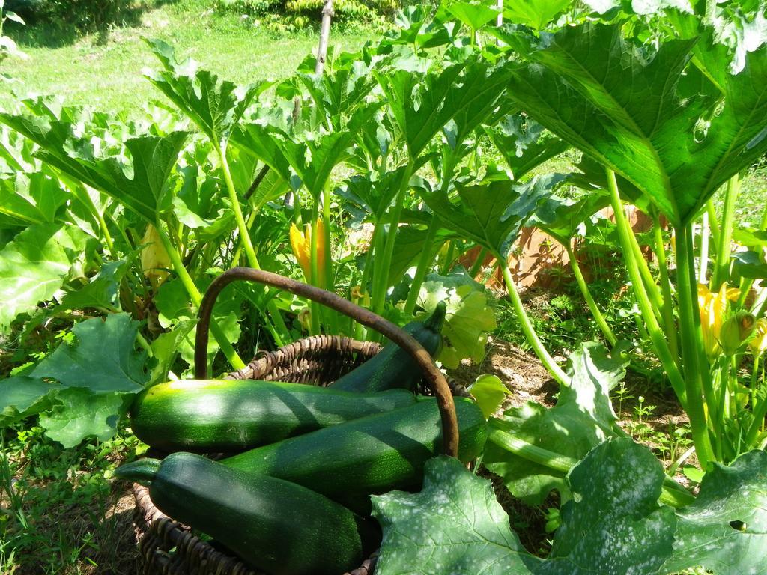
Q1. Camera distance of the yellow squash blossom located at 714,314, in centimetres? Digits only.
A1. 118.9

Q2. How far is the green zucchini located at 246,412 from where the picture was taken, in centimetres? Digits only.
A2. 106.3

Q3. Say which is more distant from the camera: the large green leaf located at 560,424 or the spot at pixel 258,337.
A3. spot at pixel 258,337

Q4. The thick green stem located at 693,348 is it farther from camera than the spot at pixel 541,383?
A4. no

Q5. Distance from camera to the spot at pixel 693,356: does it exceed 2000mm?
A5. no

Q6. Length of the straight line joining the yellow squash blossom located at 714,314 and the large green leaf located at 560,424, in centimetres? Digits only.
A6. 22.3

